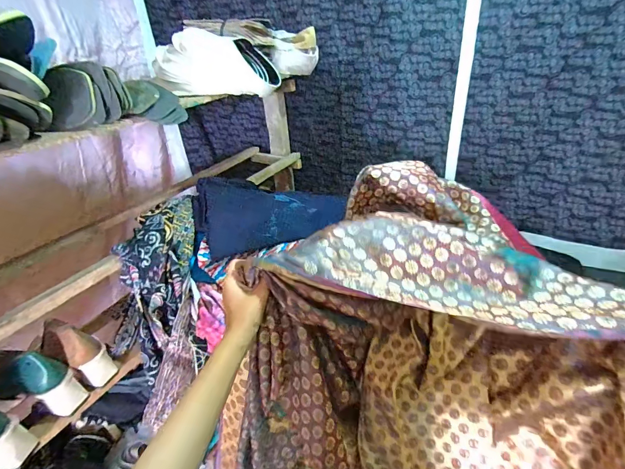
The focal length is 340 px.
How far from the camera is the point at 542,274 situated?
44.1 centimetres

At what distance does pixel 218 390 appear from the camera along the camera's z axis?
0.385 m

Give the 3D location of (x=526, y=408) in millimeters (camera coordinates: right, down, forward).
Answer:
(278, 226, 437)

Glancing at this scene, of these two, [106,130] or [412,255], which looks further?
[106,130]

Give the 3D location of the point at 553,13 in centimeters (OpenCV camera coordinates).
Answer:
(53.7, -49.3, 75.0)

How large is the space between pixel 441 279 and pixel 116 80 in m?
0.577

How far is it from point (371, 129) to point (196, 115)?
2.134 feet

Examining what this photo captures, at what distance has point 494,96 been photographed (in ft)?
2.823

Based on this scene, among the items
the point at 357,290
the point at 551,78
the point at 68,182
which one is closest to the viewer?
the point at 357,290

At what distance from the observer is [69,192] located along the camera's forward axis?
0.931 metres

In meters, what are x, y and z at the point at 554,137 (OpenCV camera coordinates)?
(0.623, -0.250, 0.868)

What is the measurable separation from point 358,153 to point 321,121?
16.0cm

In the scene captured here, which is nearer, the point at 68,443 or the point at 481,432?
the point at 481,432

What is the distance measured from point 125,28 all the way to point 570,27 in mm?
1213

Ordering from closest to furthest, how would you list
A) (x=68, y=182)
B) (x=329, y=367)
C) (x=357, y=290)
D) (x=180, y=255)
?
(x=357, y=290) → (x=329, y=367) → (x=180, y=255) → (x=68, y=182)

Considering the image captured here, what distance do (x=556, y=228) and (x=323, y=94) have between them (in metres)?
0.786

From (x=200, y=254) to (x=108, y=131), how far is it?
652 millimetres

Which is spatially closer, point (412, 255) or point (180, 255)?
point (412, 255)

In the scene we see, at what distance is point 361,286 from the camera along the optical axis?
1.375 feet

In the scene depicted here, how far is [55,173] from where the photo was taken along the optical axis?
87.1cm

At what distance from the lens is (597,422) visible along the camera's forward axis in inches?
15.77

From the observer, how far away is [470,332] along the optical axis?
509 millimetres

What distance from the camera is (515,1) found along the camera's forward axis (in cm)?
75.5
